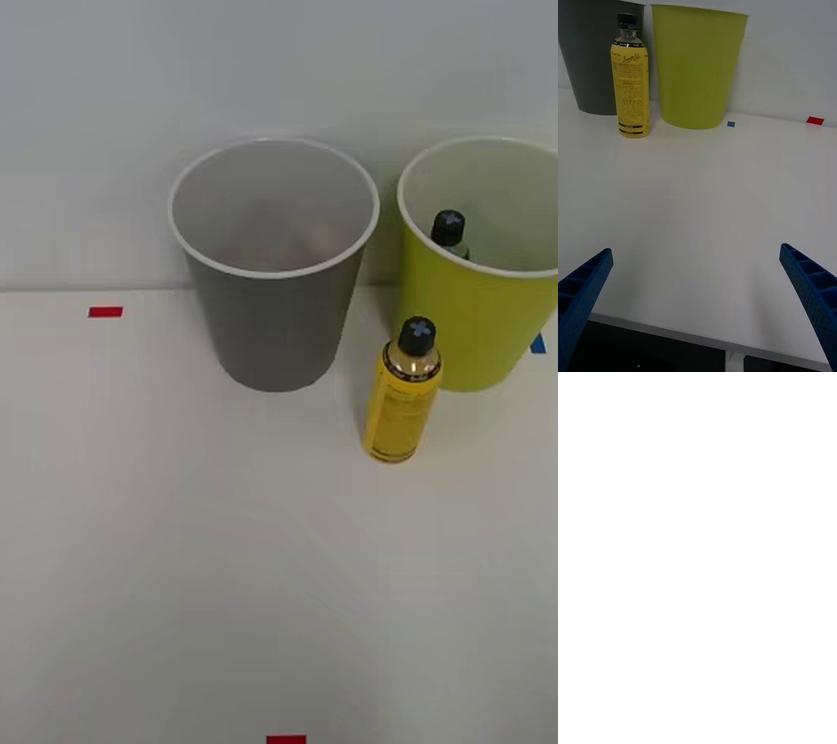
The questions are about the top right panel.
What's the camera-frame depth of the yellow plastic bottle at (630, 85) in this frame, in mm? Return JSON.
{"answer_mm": 404}
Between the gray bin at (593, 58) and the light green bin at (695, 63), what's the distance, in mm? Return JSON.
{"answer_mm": 219}
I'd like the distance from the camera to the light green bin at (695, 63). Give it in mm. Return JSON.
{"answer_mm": 443}
